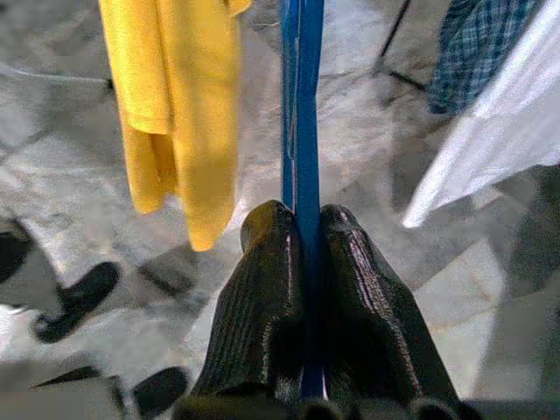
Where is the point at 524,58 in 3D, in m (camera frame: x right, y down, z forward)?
(0.271, -0.168, 0.391)

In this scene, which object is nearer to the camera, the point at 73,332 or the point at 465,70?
the point at 465,70

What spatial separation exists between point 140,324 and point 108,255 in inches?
6.57

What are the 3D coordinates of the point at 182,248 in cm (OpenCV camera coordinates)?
(-21.7, 8.9, 78.6)

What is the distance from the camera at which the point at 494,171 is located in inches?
29.44

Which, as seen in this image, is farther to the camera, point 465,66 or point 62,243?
point 62,243

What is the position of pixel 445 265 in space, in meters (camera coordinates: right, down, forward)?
(0.391, 0.134, 0.834)

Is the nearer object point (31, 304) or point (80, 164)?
point (31, 304)

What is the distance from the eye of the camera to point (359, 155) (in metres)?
0.934

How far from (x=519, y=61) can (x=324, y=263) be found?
44.5cm

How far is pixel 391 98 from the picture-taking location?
40.52 inches

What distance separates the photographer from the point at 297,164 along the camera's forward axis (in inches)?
3.47

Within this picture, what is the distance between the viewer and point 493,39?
391 millimetres

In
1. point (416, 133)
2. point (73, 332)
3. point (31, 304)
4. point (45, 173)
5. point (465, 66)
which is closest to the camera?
point (465, 66)

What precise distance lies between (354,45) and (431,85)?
2.265 ft

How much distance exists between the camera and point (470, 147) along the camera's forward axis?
572 millimetres

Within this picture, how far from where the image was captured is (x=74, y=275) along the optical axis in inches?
29.19

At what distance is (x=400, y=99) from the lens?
103.1 cm

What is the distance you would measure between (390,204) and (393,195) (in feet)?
0.088

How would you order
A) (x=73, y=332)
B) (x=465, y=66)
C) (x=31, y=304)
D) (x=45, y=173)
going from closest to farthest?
(x=465, y=66) → (x=31, y=304) → (x=73, y=332) → (x=45, y=173)

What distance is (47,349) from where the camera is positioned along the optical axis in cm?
67.6

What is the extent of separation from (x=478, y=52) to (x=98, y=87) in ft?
2.922

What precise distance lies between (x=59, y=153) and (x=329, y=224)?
96.6cm
